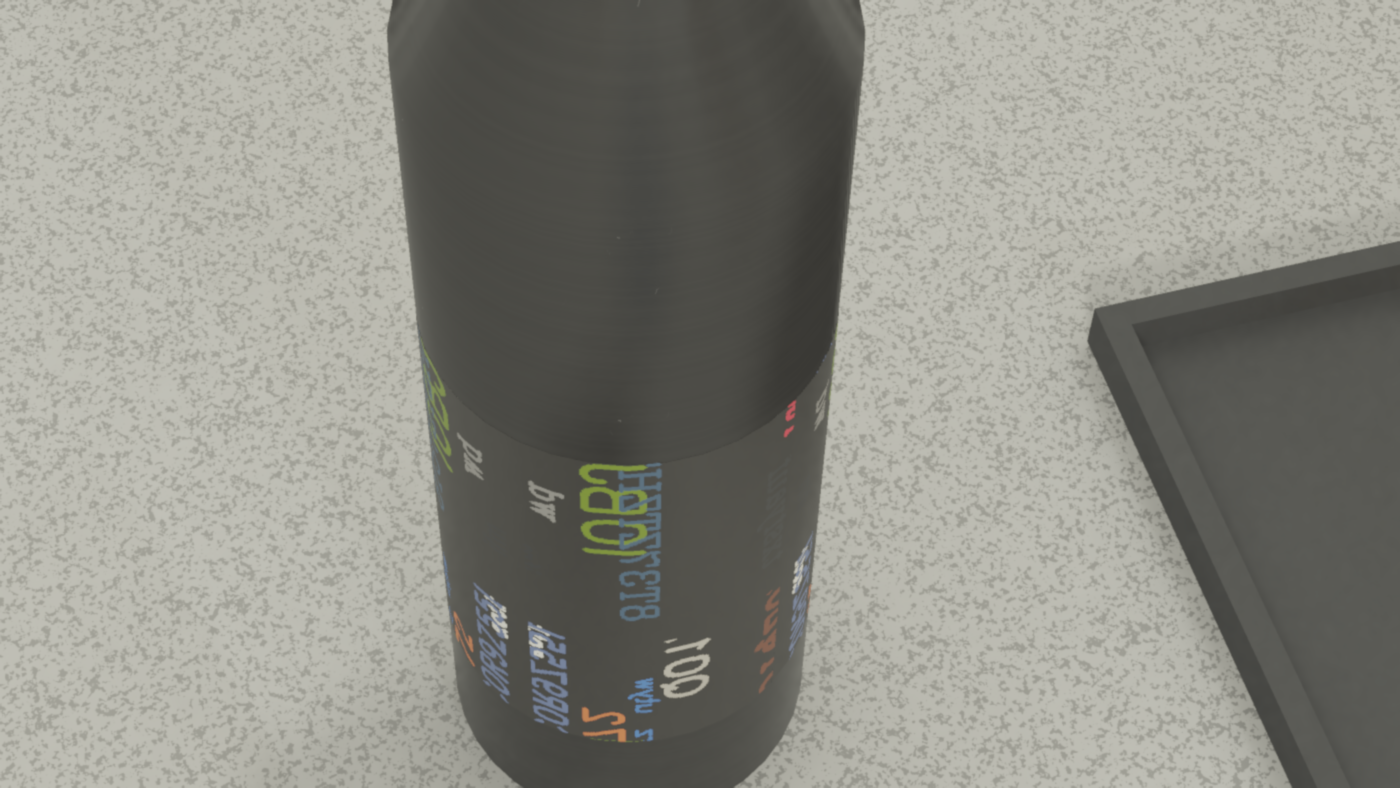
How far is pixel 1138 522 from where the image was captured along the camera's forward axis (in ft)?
2.328

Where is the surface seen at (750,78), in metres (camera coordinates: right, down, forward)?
(0.009, -0.055, 0.463)

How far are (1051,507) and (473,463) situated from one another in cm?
21.2

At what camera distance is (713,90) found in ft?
1.511

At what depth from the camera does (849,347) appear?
74.1cm

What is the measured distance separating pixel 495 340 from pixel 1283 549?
10.88 inches

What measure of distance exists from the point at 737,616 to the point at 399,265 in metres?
0.206

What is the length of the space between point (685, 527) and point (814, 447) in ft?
0.121

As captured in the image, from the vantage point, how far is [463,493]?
569mm

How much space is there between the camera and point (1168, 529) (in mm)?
708

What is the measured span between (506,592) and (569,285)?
0.395ft

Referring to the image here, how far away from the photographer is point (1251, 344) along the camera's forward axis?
74.1 centimetres

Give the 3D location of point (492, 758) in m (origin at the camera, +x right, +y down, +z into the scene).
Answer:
(-0.051, 0.090, 0.663)

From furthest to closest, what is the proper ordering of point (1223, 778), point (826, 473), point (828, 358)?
point (826, 473)
point (1223, 778)
point (828, 358)

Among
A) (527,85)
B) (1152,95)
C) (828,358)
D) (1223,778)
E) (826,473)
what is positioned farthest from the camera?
(1152,95)

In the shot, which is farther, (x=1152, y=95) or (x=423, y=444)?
(x=1152, y=95)

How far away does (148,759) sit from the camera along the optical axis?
0.663 m

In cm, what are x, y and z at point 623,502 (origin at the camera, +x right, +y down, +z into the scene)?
(-1.5, 2.2, 54.1)

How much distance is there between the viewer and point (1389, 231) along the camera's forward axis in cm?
76.9

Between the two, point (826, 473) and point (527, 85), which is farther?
point (826, 473)

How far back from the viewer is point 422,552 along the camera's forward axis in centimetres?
70.0

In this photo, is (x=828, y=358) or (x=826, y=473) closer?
(x=828, y=358)
